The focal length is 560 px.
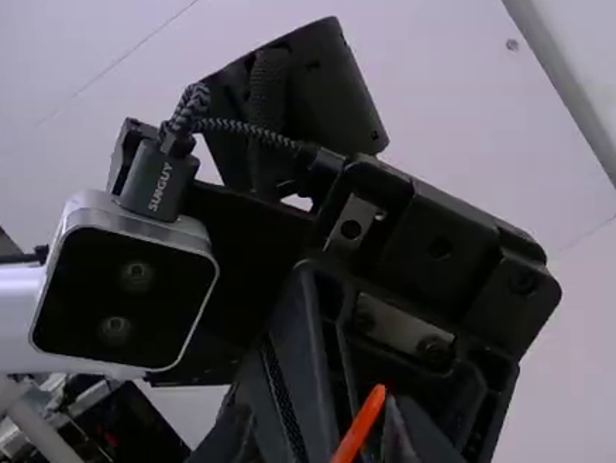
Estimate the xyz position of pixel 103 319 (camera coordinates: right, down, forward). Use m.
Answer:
(-0.055, 0.024, 0.150)

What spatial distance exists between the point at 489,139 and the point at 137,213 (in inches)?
28.05

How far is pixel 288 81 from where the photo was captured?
211 mm

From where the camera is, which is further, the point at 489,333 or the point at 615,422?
the point at 615,422

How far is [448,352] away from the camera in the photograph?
14.2 cm

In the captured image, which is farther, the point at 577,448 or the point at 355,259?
the point at 577,448

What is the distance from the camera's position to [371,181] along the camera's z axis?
15.2cm

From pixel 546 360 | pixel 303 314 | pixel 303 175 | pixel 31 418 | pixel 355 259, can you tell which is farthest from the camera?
pixel 31 418

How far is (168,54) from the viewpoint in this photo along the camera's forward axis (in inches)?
29.49

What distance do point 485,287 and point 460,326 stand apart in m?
0.01

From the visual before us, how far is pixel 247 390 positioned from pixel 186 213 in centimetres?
5.3

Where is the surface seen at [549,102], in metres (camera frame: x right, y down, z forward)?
(0.342, -0.183, 0.773)

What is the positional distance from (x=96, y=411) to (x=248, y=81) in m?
1.76

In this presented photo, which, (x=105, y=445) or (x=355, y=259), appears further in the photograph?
(x=105, y=445)

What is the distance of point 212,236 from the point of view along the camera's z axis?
0.17 m

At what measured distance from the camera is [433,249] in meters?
0.15

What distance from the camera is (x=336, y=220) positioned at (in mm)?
159

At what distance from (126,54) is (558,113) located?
0.61 meters

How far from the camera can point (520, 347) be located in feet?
0.49

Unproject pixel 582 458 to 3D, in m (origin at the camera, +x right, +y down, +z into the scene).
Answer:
(0.251, 0.207, 0.498)

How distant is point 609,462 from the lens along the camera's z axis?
0.48m

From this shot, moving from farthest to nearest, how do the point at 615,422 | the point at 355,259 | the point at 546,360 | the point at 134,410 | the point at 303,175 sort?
the point at 134,410, the point at 546,360, the point at 615,422, the point at 303,175, the point at 355,259

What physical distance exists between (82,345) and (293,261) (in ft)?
0.21
